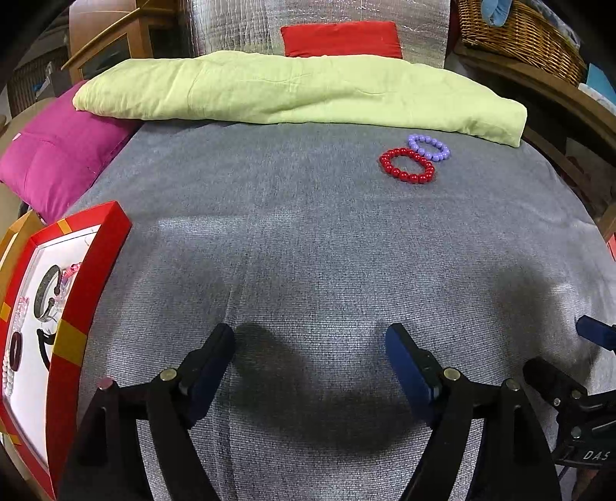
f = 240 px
How far away does the spot at pixel column 302, row 310 sit from the point where this was shot, in millimetres?
=> 127 millimeters
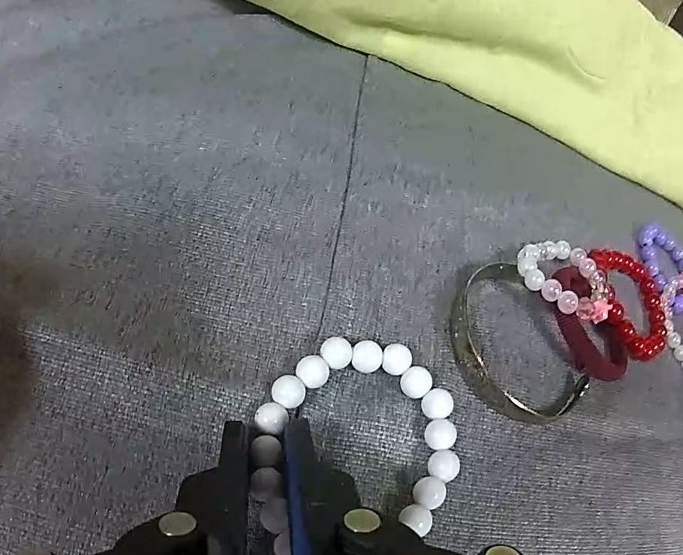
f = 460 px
How far away does the spot at pixel column 347, row 544 sit from the point where this was shot, in millimetres?
=> 70 millimeters
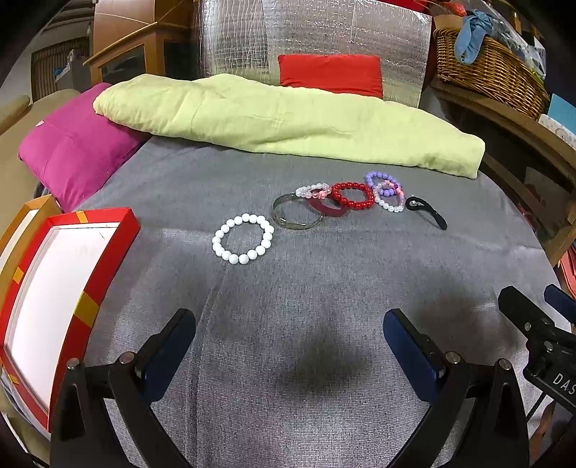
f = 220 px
How far away does the spot at pixel column 183, row 140 sit from the point where this was shot, in millimetres?
=> 390 millimeters
